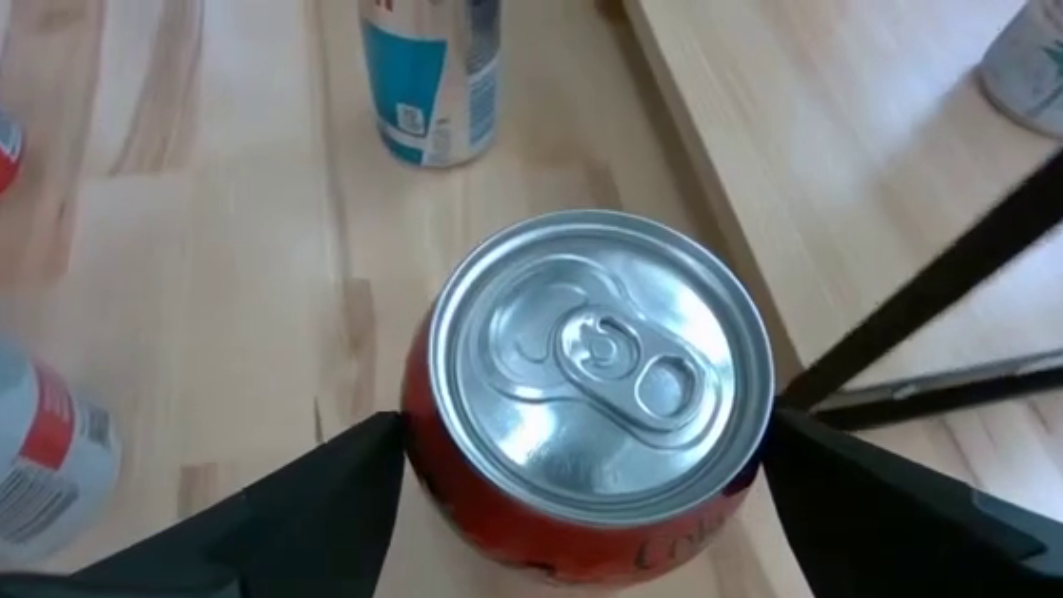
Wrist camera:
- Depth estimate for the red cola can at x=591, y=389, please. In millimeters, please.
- 94 millimeters or so.
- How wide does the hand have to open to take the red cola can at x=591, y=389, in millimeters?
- Close to 56 millimeters.
